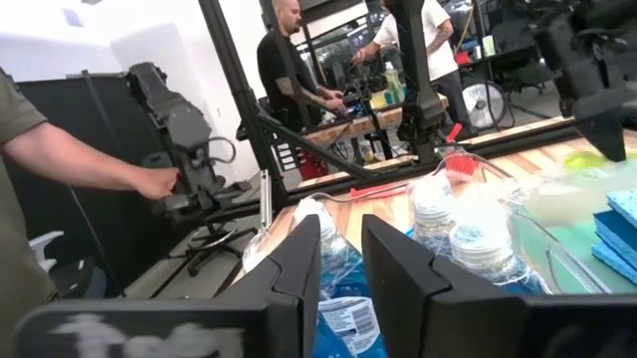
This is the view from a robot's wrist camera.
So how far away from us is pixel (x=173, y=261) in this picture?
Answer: About 3004 mm.
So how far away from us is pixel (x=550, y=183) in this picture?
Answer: About 505 mm.
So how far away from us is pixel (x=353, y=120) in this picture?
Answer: About 1845 mm.
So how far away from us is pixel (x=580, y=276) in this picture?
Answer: About 314 mm.
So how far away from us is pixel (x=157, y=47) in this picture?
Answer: About 3536 mm.
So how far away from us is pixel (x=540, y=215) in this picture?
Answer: About 438 mm.
